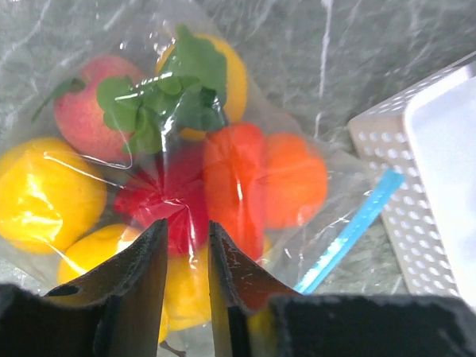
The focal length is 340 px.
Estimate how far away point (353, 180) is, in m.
0.336
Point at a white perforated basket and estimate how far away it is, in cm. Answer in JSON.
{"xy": [451, 133], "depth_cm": 35.0}
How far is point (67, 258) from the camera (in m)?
0.218
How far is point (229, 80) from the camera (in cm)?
21.8
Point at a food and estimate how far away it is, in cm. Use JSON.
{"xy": [44, 188], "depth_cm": 20.9}
